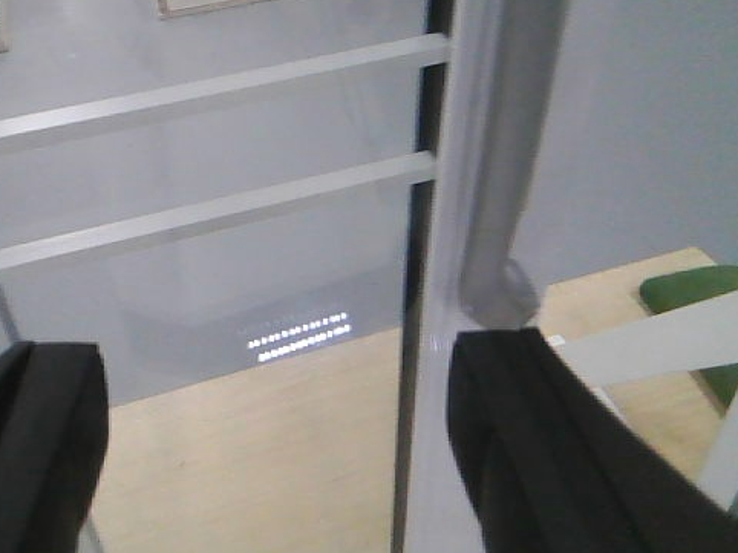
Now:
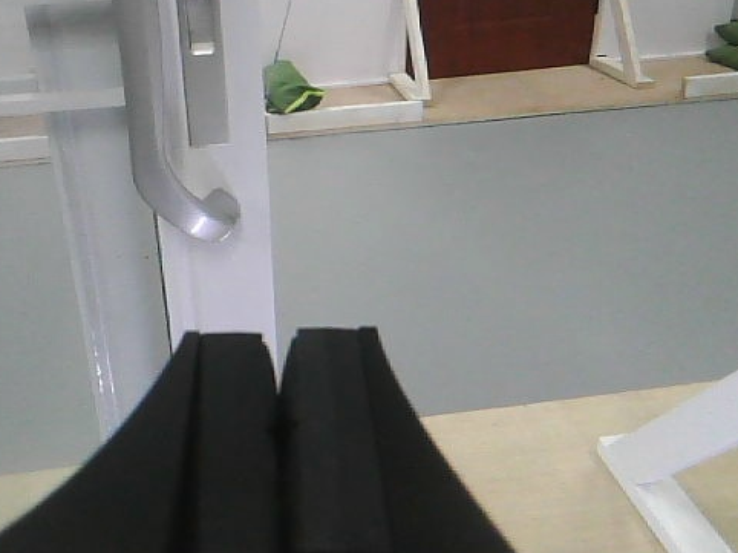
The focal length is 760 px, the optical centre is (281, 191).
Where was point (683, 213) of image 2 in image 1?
[600, 73]
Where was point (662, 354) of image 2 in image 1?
[581, 240]
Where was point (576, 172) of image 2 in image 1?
hidden
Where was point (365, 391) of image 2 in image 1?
on the gripper
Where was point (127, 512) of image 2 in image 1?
on the gripper
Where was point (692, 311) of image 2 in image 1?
[610, 187]
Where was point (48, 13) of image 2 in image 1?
out of view
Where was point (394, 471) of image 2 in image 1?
on the gripper
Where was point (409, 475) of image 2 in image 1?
on the gripper
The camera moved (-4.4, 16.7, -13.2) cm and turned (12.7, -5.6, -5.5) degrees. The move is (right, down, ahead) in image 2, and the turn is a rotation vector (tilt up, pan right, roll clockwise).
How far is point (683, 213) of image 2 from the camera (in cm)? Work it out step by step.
Match in image 1: (600, 73)
Lens distortion: small
Without the rotation = (600, 73) rotated by (-12.7, 5.6, 5.5) degrees = (692, 277)
Disparity in y = 277 - 213 = 64 px
Pixels from centre = 277 - 191 = 86 px
Depth = (focal length * move down - pixels from centre * move ahead) / disparity = (760 * 16.7 - 86 * (-13.2)) / 64 = (12692 - (-1135.2)) / 64 = 13827.2 / 64 = 216.1 cm
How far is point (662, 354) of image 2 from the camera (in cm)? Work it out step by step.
Match in image 1: (581, 240)
Lens distortion: small
Without the rotation = (581, 240) rotated by (-12.7, 5.6, 5.5) degrees = (672, 457)
Disparity in y = 457 - 354 = 103 px
Pixels from centre = 457 - 191 = 266 px
Depth = (focal length * move down - pixels from centre * move ahead) / disparity = (760 * 16.7 - 266 * (-13.2)) / 103 = (12692 - (-3511.2)) / 103 = 16203.2 / 103 = 157.3 cm
